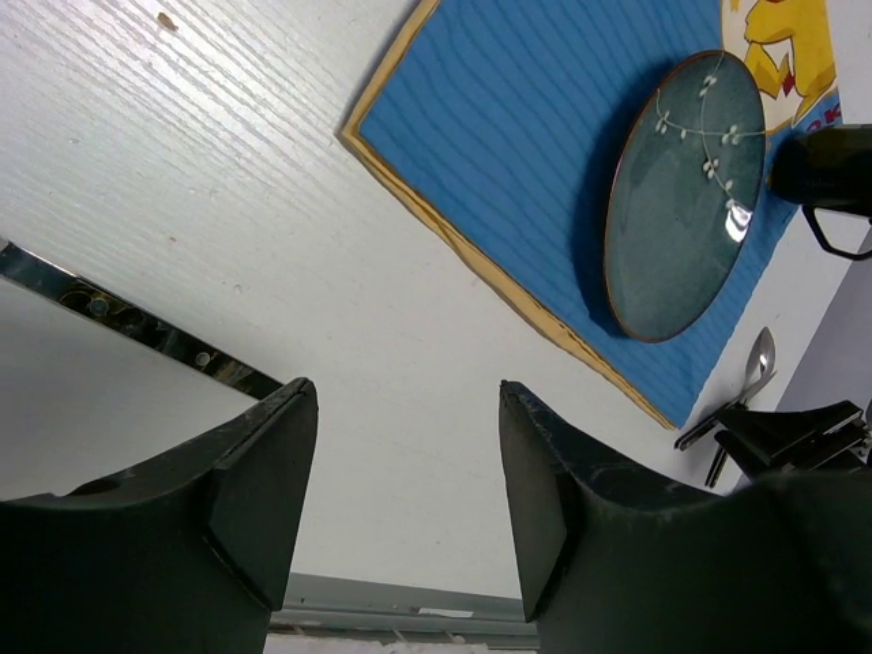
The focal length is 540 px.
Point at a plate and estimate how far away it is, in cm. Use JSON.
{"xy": [688, 177], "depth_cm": 41.5}
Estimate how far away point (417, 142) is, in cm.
26.2
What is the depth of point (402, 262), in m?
0.29
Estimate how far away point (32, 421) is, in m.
0.21
